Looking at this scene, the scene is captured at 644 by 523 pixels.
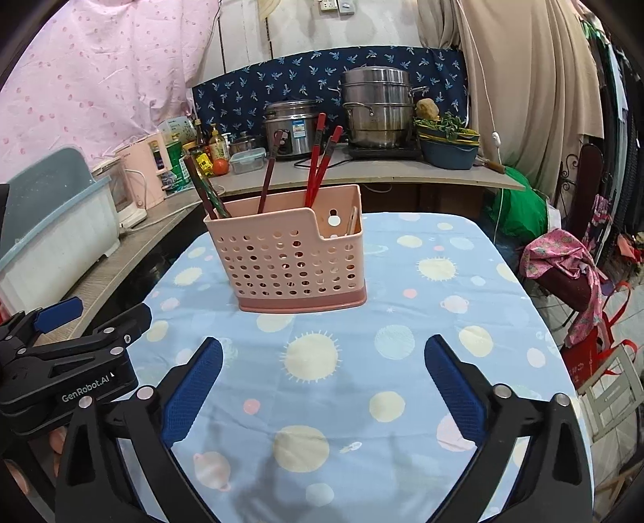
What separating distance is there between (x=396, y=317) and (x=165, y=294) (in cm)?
40.0

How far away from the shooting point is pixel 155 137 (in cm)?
59.3

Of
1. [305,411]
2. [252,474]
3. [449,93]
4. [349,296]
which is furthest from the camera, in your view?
[449,93]

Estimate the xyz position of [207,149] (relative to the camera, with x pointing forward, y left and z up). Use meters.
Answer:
(1.003, 0.556, 0.580)

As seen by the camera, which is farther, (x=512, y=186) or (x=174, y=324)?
(x=512, y=186)

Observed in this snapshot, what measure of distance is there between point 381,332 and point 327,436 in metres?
0.137

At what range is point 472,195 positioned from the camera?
2.540ft

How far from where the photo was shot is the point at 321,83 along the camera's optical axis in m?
0.951

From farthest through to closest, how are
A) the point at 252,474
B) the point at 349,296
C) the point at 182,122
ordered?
the point at 182,122, the point at 349,296, the point at 252,474

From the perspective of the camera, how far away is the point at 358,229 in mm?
293

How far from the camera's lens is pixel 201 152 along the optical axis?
95.9 centimetres

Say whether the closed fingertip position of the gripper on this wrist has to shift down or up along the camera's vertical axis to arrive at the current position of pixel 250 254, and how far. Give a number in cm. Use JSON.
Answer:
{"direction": "up", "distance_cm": 5.5}

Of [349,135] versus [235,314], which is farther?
[349,135]

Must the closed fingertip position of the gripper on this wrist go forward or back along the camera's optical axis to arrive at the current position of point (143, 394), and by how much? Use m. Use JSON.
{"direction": "back", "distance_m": 0.069}

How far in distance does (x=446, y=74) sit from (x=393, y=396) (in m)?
1.293

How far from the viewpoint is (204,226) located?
792 millimetres

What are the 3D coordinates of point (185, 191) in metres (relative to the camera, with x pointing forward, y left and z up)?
(0.739, 0.478, 0.273)

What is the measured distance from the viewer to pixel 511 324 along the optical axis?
255 millimetres

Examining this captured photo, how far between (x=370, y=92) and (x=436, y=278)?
2.347 ft

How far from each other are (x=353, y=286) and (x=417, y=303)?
0.090 m

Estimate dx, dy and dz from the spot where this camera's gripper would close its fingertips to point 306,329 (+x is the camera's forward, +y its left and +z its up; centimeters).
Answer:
(17.5, 2.3, -3.6)

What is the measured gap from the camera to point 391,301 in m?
0.322

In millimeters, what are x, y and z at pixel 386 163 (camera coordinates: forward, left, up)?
(808, -221, 379)

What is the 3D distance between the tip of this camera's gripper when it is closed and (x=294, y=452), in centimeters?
14.5

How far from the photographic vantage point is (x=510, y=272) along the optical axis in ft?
1.105

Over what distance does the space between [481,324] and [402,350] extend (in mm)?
114

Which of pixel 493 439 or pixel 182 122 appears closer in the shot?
pixel 493 439
